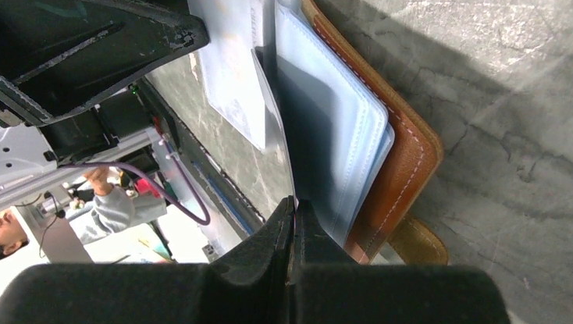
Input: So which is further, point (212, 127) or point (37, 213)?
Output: Point (37, 213)
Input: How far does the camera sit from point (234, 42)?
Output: 15.0 centimeters
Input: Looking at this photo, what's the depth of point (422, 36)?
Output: 8.5 centimeters
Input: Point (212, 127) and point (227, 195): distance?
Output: 11.5 centimeters
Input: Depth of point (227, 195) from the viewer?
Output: 40.1 centimeters
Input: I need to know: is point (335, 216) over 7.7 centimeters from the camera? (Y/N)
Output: Y
